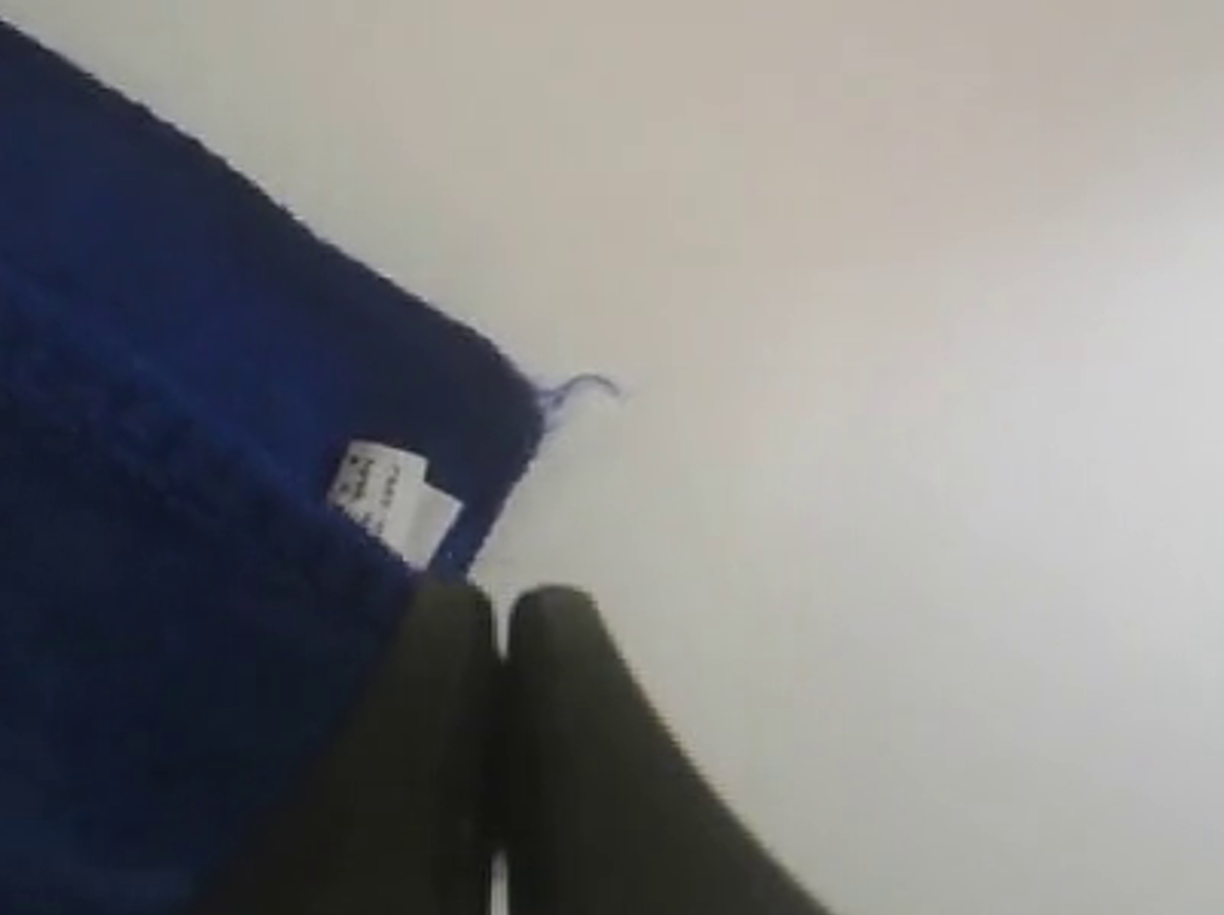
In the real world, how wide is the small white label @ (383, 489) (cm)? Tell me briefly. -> Just about 1.4 centimetres.
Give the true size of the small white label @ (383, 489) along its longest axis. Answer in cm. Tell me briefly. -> It's 2.0 centimetres long.
